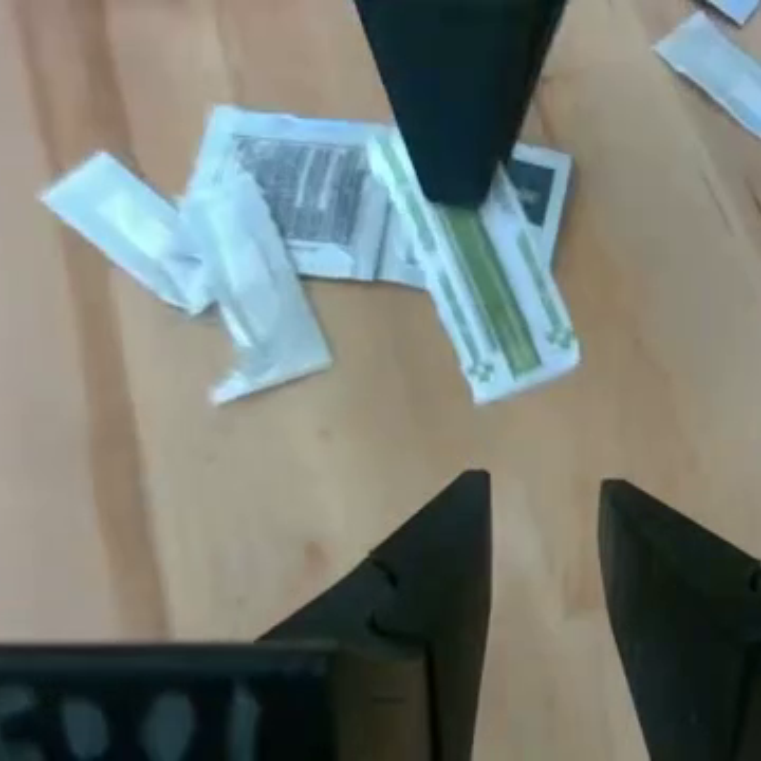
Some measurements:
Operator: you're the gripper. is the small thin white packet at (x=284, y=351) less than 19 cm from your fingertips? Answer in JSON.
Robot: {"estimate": true}
